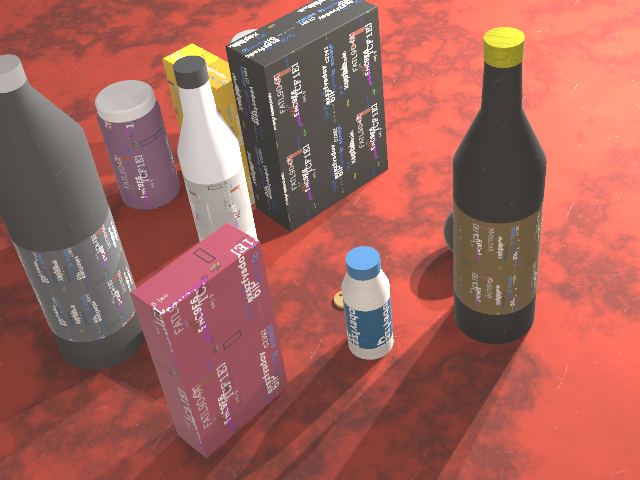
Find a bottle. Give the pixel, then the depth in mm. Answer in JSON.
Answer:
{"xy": [209, 155], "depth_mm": 878}

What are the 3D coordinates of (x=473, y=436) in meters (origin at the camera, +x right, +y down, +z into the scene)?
(0.131, 0.167, 0.790)

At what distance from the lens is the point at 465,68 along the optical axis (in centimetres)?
121.1

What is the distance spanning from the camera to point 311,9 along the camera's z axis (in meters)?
0.94

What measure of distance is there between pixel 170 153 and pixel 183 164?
0.15 meters

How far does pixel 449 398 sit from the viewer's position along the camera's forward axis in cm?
82.2

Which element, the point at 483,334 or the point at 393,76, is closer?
the point at 483,334

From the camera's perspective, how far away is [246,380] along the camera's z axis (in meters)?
0.80

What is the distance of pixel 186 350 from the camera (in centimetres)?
71.7

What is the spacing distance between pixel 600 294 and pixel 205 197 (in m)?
0.39

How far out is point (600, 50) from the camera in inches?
47.66

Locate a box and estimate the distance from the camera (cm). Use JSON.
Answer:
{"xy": [311, 107], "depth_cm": 93.6}

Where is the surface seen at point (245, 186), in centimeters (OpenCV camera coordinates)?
(-7.5, -5.4, 93.1)

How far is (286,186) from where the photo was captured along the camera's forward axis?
0.97 m

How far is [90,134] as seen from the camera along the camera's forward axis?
1.19 m

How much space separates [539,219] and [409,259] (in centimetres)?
20.2

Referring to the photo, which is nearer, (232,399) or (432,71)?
(232,399)

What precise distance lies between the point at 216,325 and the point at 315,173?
0.30 m

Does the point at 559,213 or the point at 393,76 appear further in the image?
the point at 393,76
